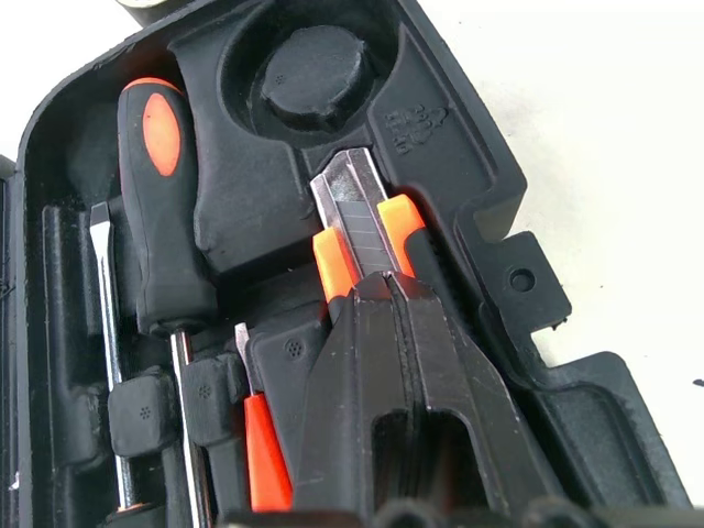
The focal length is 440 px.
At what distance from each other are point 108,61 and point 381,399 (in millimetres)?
155

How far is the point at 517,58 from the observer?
131 millimetres

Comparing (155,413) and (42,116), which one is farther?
(42,116)

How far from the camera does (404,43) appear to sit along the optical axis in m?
0.116

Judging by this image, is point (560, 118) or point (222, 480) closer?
point (222, 480)

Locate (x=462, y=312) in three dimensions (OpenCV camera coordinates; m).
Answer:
(0.024, 0.010, 0.095)

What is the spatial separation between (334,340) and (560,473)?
50 mm

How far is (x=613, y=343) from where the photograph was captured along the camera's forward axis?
0.105m

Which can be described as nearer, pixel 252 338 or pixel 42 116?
pixel 252 338

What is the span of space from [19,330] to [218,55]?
0.101m

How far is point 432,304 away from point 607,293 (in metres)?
0.055

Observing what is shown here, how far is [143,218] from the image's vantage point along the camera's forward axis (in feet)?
0.407

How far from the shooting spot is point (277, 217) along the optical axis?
0.117 m

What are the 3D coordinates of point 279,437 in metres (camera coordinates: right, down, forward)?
(-0.017, 0.039, 0.098)

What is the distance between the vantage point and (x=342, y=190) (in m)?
0.112

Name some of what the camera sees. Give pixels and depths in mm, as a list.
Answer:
- knife blade (359, 221): 108 mm

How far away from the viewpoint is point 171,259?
121 millimetres

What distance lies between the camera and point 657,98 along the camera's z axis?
11.6 cm
